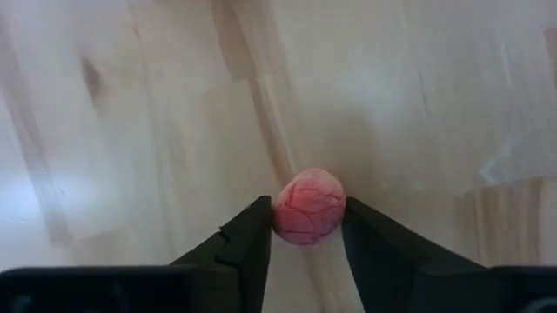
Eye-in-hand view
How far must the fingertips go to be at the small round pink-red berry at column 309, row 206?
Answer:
1.3 cm
